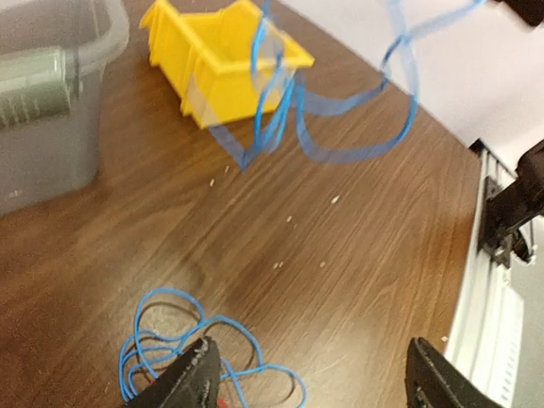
1. Is moving left what the yellow bin at [201, 51] must do to come in line with the stationary gripper?
Options: Yes | No
No
2. Is the grey bin at [62, 18] hovering to the left of the claw?
Options: Yes | No
Yes
3. which way vertically in the image should the gripper go to move toward the grey bin at [62, 18], down or up?
Options: down | up
up
4. For the gripper to move toward the yellow bin at [201, 51], is the correct image-space direction up or down?
Options: up | down
up
